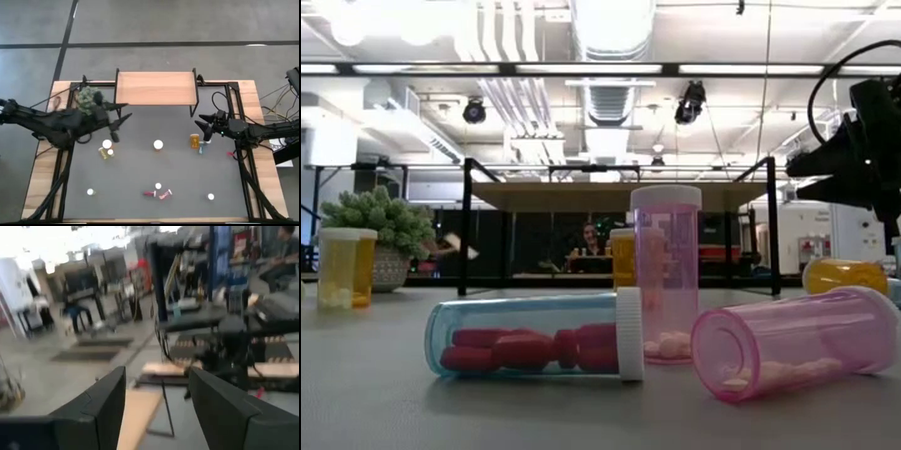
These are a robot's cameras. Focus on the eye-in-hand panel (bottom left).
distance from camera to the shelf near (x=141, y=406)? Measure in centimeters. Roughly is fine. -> 47 cm.
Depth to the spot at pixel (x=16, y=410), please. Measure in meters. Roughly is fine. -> 2.33 m.
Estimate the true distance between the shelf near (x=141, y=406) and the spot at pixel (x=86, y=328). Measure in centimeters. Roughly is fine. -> 440 cm.
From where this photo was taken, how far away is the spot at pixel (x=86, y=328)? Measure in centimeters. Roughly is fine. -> 461 cm.
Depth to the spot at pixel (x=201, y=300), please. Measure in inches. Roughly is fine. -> 49 in.
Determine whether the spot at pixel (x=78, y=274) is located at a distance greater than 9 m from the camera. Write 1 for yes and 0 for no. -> 0
